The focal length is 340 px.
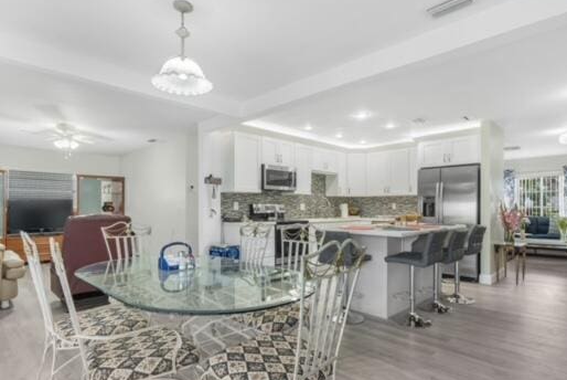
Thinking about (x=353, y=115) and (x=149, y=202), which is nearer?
(x=353, y=115)

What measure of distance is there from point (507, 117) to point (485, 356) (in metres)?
3.76

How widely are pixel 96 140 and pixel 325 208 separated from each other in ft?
15.2

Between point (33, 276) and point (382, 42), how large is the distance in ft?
9.27

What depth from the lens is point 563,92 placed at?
3932mm

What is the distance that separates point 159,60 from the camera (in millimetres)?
3073

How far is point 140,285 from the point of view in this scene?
2.12m

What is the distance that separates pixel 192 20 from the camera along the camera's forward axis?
96.2 inches

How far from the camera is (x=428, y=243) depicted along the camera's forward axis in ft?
10.4

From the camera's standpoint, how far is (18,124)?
5.09m

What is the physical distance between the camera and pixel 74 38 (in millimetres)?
2674

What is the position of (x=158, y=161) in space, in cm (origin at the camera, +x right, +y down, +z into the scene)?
(-245, -54, 667)

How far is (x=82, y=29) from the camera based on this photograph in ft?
8.38

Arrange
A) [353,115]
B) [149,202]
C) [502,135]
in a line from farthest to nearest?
[149,202]
[502,135]
[353,115]

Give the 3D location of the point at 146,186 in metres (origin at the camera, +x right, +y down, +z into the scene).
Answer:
(-2.86, -0.07, 7.07)

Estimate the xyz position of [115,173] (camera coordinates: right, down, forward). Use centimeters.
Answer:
(-400, -37, 808)

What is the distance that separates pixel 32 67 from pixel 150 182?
4.27m

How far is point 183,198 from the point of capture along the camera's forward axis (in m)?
5.73

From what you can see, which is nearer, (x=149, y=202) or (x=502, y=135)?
(x=502, y=135)

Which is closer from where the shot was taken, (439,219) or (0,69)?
(0,69)

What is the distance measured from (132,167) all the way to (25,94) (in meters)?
3.95

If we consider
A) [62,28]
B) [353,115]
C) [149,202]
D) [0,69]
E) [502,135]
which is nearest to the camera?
[62,28]

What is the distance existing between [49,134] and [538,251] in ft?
34.5
